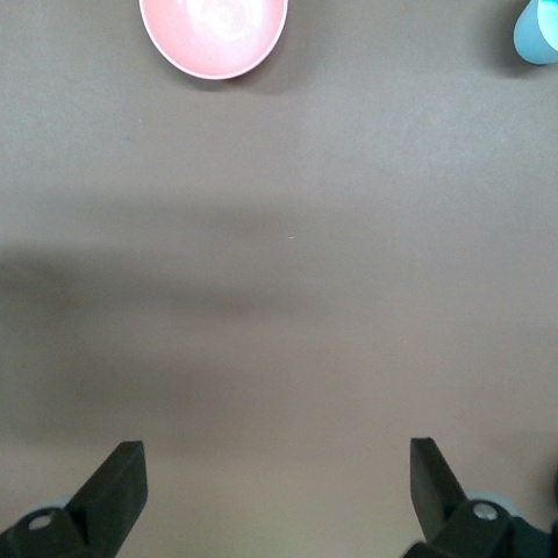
For a straight-on approach to the pink bowl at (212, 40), shift the end effector 8.2 centimeters to the left and 26.3 centimeters up.
From the lens, the pink bowl is about 44.0 centimeters away.
